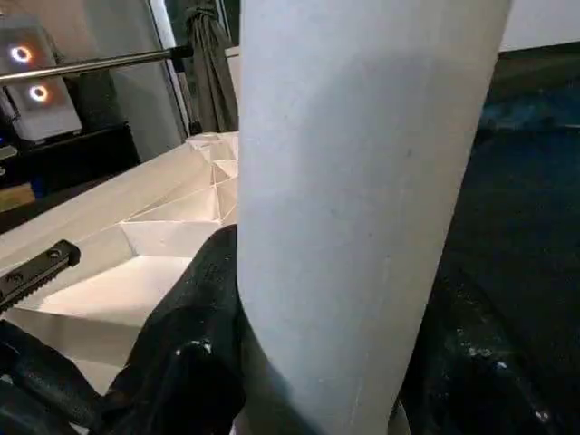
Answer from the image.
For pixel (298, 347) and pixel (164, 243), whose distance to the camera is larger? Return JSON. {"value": "pixel (164, 243)"}
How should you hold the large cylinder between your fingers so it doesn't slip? Grip it evenly from both sides with steady, gentle pressure.
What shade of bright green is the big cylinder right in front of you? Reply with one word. White
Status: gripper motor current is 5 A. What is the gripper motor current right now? The gripper motor current is 5 A.
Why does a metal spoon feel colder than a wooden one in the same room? Metal conducts heat away from your skin faster than wood does.
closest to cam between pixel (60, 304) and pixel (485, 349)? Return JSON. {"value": "pixel (485, 349)"}
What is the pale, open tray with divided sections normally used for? Sorting and holding small items
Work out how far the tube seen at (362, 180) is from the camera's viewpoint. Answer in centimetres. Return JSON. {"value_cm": 5.5}
